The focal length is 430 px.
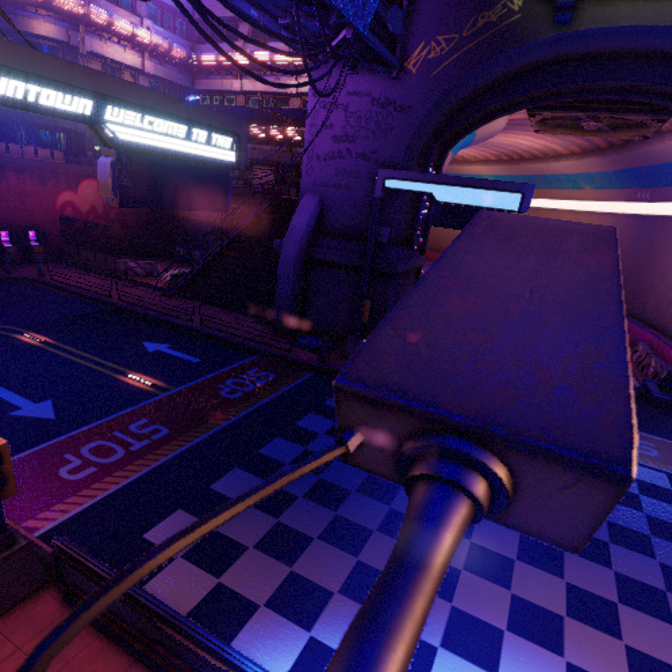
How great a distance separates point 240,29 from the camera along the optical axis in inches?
1355

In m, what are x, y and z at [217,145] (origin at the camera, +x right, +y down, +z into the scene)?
(-2.16, -3.39, 8.11)

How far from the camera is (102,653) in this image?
550cm

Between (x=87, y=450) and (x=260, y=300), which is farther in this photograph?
(x=260, y=300)

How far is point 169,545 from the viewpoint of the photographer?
17.7 inches

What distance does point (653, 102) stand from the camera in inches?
706

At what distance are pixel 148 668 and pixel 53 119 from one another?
32823 millimetres

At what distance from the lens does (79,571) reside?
5697 millimetres

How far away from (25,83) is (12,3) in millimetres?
30702

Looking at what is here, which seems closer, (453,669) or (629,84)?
(453,669)

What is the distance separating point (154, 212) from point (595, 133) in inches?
1205

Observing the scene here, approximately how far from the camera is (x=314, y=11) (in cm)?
1228

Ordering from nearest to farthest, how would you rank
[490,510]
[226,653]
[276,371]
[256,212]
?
[490,510], [226,653], [276,371], [256,212]

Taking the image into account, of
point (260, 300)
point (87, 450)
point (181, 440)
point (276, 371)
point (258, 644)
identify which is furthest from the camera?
point (260, 300)

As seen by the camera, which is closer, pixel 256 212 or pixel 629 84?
pixel 629 84

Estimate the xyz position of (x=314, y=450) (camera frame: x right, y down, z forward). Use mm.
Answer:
(-589, 3120, 11341)

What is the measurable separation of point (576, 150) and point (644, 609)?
34136 millimetres

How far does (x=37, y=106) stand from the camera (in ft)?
17.5

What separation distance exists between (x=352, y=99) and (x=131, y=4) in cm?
2371

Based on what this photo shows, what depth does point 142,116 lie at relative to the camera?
6.65 metres

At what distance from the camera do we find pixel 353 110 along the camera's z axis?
18.3 metres

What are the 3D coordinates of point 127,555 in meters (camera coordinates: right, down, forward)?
(-3.71, 3.92, 7.34)

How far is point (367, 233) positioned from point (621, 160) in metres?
21.3
